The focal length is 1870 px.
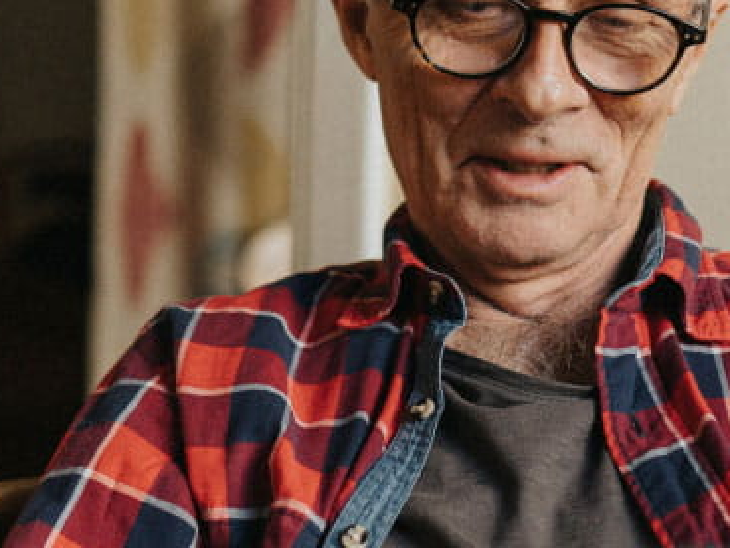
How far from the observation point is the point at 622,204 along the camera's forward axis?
4.05ft

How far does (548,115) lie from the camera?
117cm

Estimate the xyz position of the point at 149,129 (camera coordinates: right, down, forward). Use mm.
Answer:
(-306, -205, 2647)

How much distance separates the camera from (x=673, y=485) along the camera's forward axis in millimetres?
1125

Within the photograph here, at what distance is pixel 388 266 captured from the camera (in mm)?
1244

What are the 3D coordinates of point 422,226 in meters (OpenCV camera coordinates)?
(0.04, -0.03, 1.26)

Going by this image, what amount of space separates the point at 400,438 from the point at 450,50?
0.81 feet

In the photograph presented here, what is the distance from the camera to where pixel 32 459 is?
3.59 m

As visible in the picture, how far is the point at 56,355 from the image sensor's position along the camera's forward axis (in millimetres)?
3684

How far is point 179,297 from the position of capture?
275 cm

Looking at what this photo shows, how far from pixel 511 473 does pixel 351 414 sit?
0.11m

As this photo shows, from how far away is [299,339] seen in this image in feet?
4.09

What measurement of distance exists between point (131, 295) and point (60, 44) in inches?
69.2

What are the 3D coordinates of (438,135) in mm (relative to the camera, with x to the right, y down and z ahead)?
(48, -91, 1216)

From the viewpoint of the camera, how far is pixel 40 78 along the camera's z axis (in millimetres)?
4300

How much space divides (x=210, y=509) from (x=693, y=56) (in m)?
0.43
